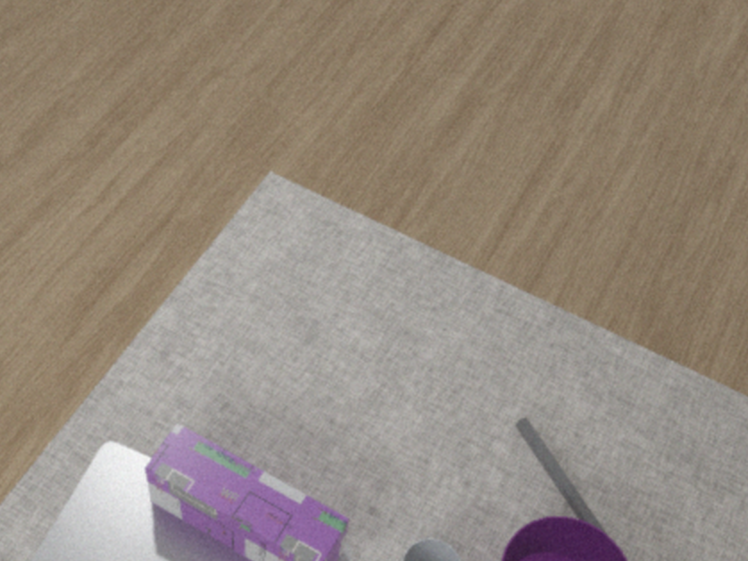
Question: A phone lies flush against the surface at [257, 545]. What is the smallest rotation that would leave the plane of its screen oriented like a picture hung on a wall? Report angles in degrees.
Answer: 0°

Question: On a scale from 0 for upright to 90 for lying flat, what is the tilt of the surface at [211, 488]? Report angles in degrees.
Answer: 90°

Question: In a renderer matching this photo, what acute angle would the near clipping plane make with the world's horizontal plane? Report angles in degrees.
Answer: 36°

